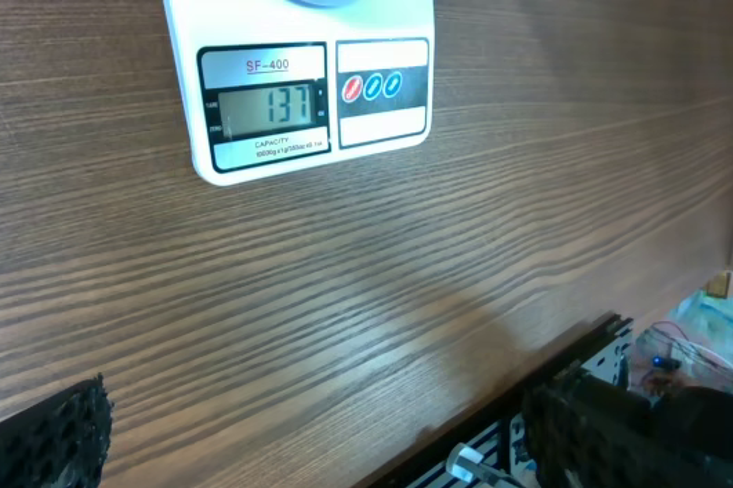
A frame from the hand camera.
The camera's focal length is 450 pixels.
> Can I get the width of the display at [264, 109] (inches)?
About 0.8in, judging by the image.
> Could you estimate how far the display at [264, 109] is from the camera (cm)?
Roughly 21.3cm.
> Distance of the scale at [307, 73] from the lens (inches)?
About 8.6in.
